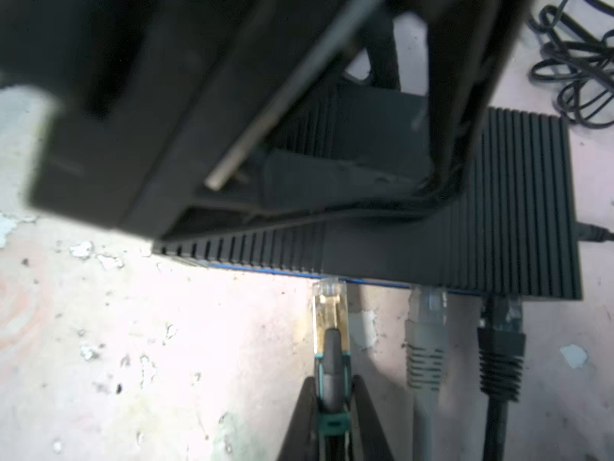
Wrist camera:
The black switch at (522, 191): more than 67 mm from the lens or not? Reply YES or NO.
YES
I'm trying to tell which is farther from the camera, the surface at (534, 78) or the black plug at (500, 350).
the surface at (534, 78)
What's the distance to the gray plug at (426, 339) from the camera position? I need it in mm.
about 85 mm
